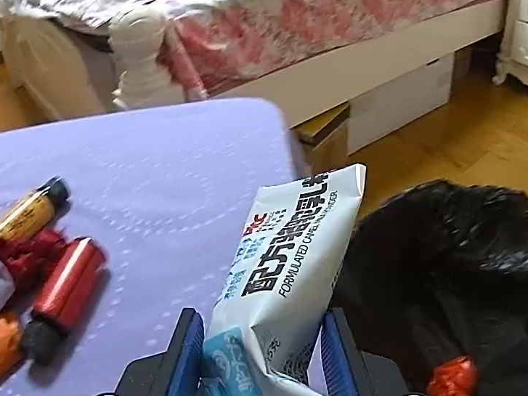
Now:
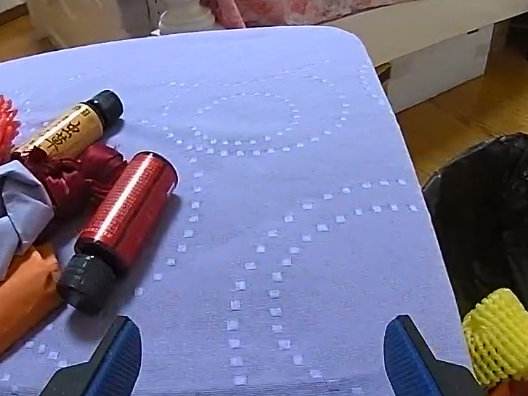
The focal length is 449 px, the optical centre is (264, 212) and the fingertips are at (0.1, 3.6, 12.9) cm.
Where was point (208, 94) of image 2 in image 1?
[141, 174]
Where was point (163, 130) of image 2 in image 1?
[101, 211]
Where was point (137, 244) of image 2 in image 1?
[75, 313]
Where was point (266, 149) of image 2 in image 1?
[181, 227]
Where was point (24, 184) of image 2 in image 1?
out of view
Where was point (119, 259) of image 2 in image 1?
[61, 325]
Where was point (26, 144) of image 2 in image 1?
out of view
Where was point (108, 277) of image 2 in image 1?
[54, 339]
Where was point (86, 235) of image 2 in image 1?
[36, 307]
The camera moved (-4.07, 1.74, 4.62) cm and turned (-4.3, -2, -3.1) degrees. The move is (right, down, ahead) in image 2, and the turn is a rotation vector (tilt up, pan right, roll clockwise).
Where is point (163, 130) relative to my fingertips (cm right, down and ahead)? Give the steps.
Same point in image 1: (101, 211)
Lens distortion: too large to triangulate
Depth by eye ≈ 23.9 cm
Right of the camera ≈ -5.5 cm
Down from the camera ≈ -4.5 cm
From the fingertips = (right, down, depth) - fingertips = (-5.5, -4.5, 23.9) - (0.1, 3.6, 12.9) = (-5.6, -8.1, 11.0) cm
Between the fingers? no
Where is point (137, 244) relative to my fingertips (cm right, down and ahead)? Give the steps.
Same point in image 1: (75, 313)
Lens distortion: too large to triangulate
Depth by eye ≈ 16.9 cm
Right of the camera = (x - centre x) * depth / focal length = (137 - 264) * 16.9 / 449 = -4.8 cm
Down from the camera = (y - centre y) * depth / focal length = (244 - 212) * 16.9 / 449 = 1.2 cm
From the fingertips = (right, down, depth) - fingertips = (-4.8, 1.2, 16.9) - (0.1, 3.6, 12.9) = (-4.9, -2.4, 4.0) cm
Between the fingers? no
